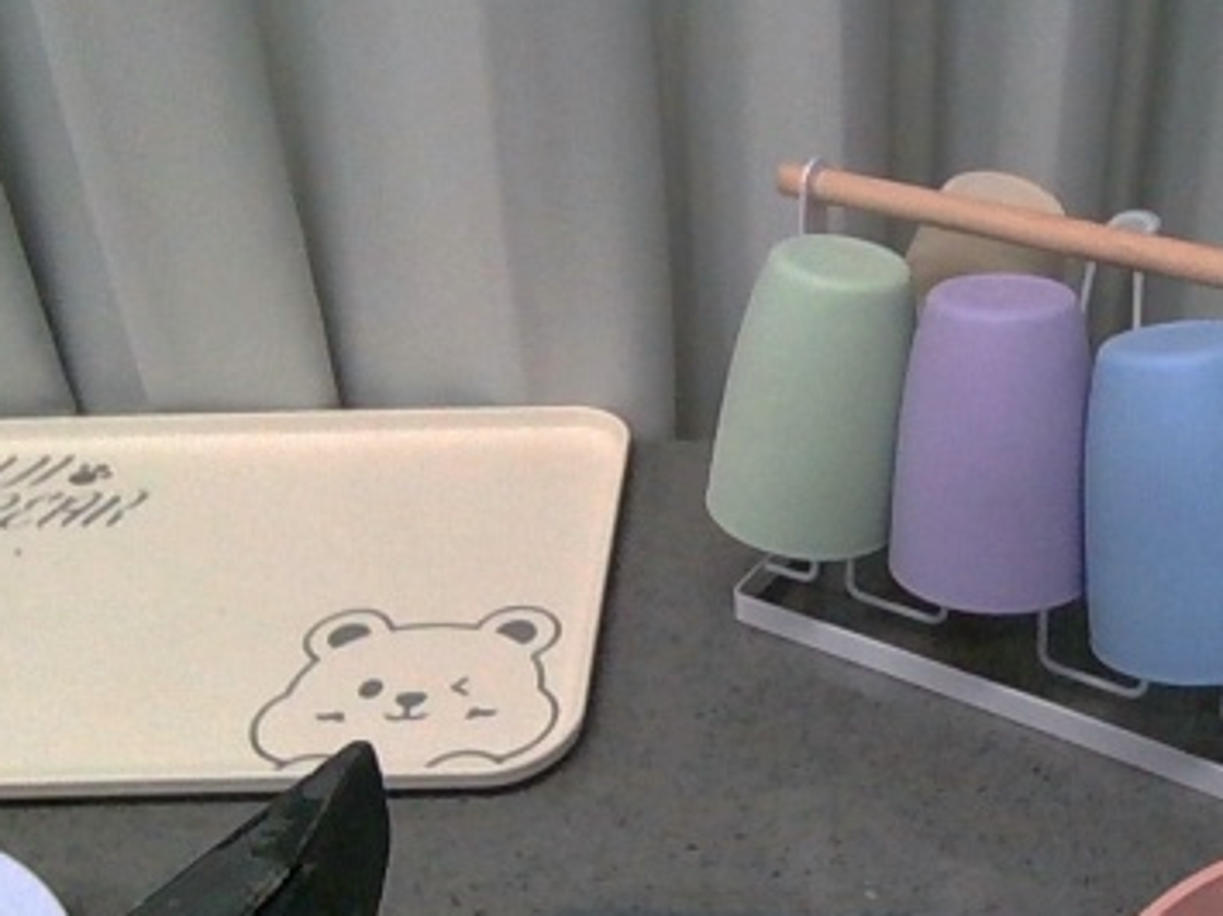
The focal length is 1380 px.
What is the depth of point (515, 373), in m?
0.708
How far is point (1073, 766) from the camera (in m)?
0.503
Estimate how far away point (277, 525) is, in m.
0.650
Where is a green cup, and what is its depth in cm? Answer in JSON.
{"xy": [821, 349], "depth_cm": 48.6}
